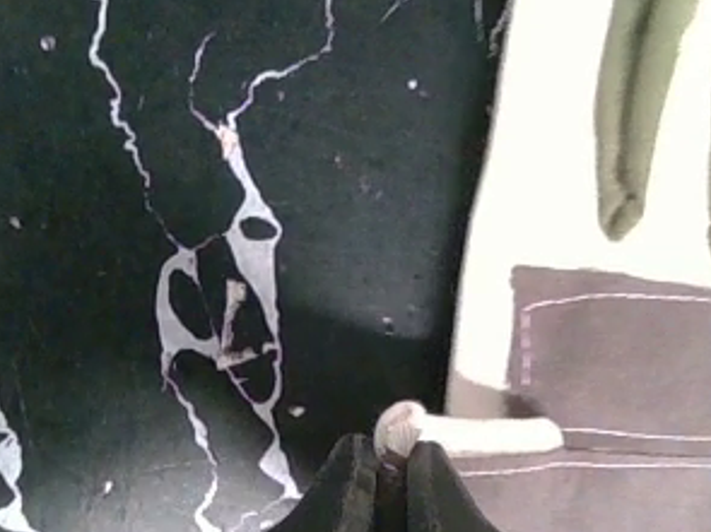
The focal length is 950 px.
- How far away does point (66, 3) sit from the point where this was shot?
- approximately 7 inches
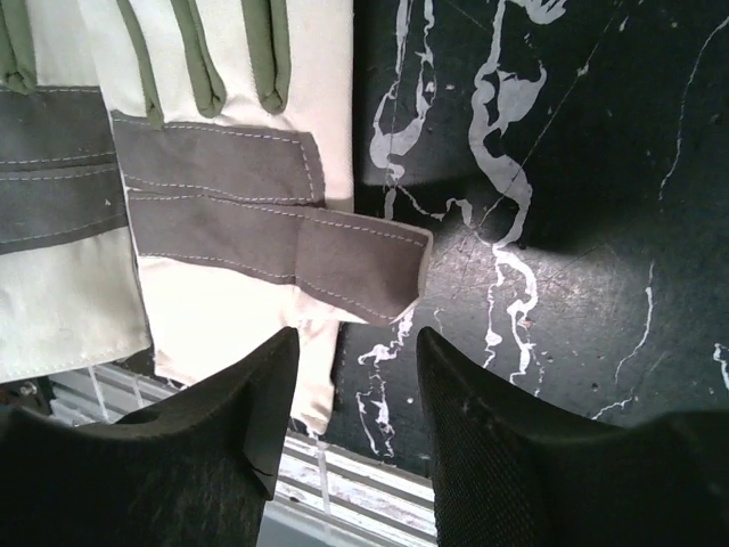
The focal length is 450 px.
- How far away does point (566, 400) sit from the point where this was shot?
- approximately 8 inches
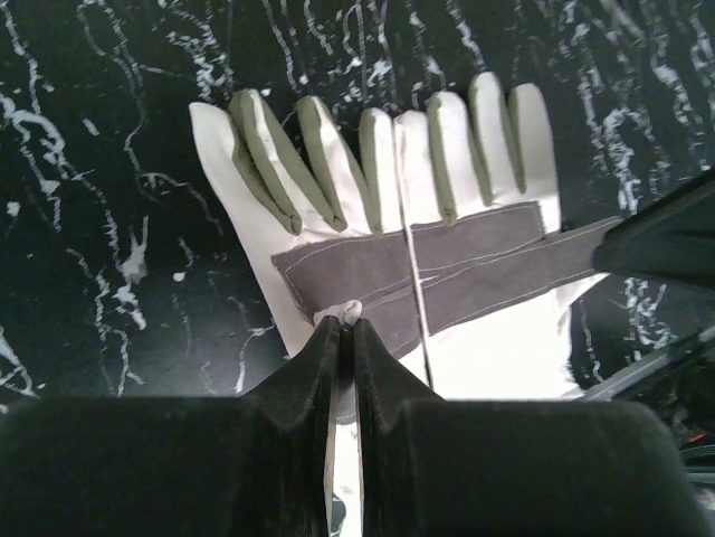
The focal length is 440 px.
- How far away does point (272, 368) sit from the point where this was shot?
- approximately 11 inches
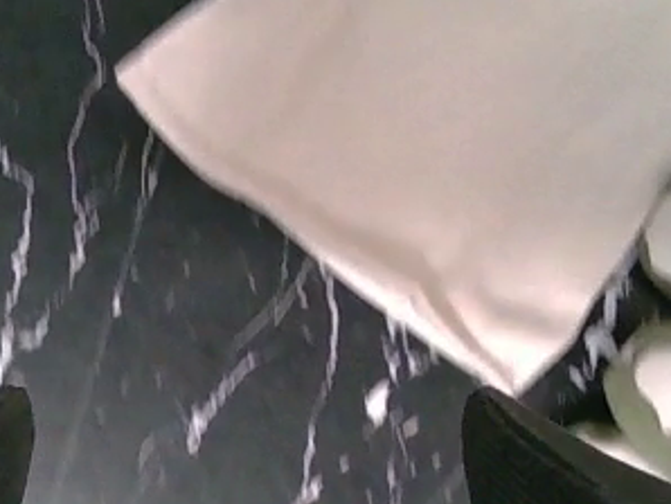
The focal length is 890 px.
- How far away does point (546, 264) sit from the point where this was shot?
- approximately 9 inches
